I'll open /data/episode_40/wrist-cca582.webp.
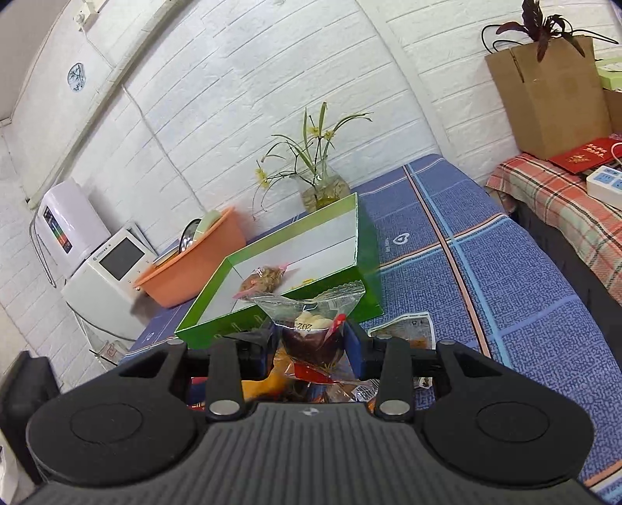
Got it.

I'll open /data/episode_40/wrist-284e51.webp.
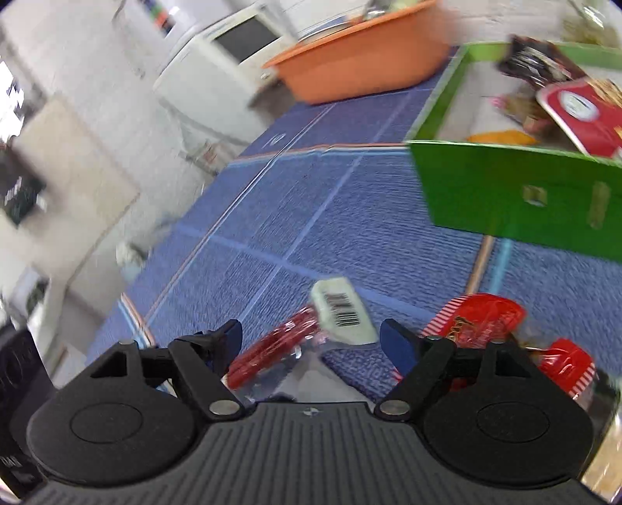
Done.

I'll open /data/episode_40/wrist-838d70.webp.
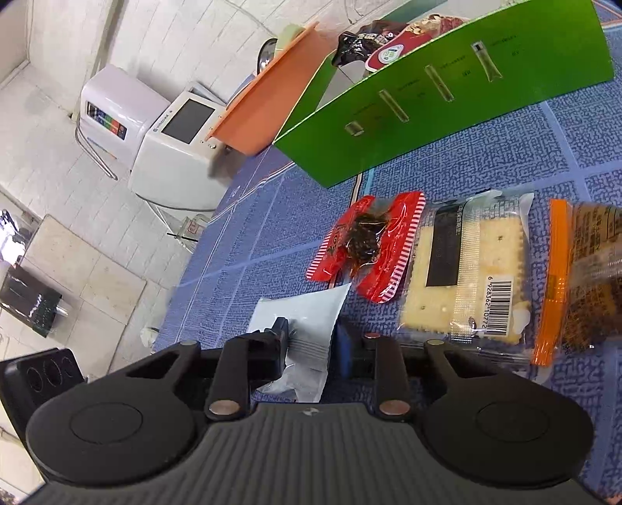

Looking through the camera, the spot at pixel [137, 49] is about 0.631 metres away.
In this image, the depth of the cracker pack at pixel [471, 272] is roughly 0.113 metres.
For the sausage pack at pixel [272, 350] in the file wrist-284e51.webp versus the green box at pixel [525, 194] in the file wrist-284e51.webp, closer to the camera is the green box.
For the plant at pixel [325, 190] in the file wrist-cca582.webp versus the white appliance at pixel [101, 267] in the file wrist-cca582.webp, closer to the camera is the plant.
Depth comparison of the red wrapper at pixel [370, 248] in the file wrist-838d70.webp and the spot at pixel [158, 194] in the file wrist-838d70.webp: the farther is the spot at pixel [158, 194] in the file wrist-838d70.webp.
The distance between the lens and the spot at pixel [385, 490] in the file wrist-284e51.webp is 0.034 metres.
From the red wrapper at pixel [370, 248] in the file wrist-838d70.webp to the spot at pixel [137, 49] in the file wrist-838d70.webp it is 0.993 metres.
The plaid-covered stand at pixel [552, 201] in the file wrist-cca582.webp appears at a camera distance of 0.376 metres.
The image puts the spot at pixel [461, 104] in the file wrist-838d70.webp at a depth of 0.157 metres.
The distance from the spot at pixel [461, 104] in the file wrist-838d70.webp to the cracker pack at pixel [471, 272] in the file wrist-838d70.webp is 0.120 metres.
